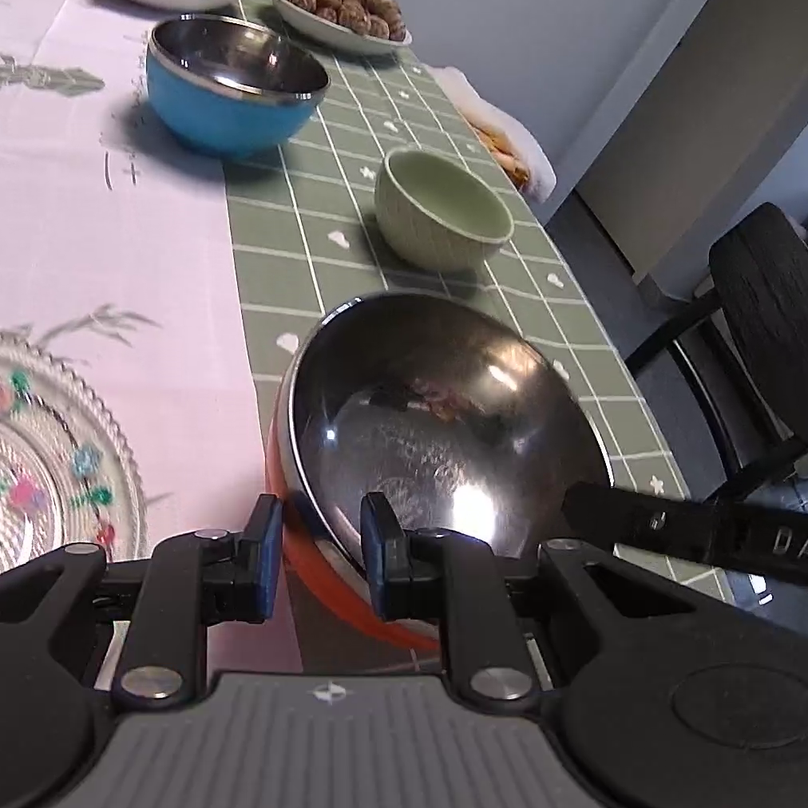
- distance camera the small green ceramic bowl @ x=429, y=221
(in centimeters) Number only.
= 34.4
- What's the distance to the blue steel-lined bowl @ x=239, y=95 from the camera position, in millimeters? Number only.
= 326
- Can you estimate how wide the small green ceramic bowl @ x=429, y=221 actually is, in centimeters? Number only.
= 8.6
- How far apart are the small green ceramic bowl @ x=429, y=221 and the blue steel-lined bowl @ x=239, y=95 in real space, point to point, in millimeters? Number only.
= 137
